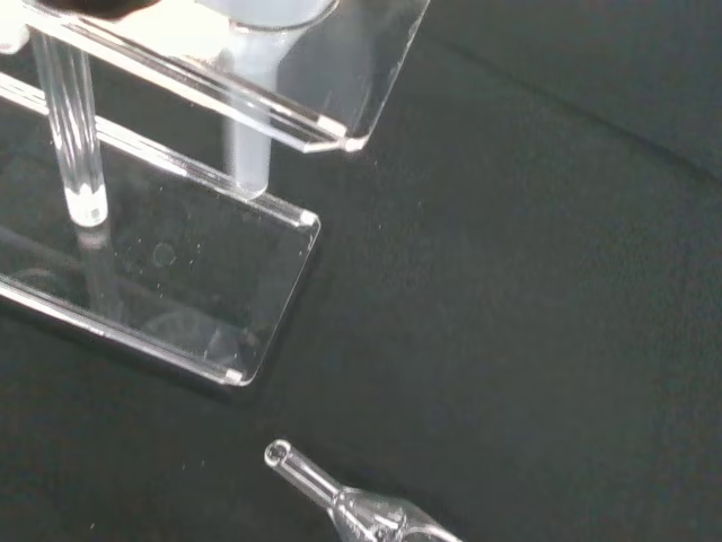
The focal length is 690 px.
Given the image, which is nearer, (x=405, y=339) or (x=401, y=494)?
(x=401, y=494)

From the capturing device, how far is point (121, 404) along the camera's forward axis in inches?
11.76

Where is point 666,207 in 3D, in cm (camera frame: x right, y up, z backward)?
(18.7, 4.0, -43.0)

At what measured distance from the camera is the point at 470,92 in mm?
423

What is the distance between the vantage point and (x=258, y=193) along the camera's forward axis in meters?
0.356

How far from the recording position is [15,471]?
0.279 metres

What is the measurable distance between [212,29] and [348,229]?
209 mm

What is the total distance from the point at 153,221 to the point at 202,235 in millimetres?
23

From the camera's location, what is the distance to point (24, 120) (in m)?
0.336

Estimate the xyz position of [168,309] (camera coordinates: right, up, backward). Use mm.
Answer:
(-90, -18, -320)

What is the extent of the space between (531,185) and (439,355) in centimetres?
12.6

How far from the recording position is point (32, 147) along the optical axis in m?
0.332

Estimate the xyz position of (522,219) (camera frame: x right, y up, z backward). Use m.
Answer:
(0.091, 0.030, -0.396)

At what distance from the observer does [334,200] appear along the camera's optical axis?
367 mm

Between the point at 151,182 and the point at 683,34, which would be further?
the point at 683,34

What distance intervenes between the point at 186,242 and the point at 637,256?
0.846 ft

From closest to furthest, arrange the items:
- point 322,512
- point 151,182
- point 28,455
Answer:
point 28,455 → point 322,512 → point 151,182

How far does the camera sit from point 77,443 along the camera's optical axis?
28.8cm

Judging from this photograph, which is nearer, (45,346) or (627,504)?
(45,346)

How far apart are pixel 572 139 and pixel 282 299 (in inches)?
8.51

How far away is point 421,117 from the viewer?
40.5 cm

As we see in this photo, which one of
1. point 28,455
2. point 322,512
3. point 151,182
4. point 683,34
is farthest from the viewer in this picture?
point 683,34

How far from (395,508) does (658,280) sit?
215mm
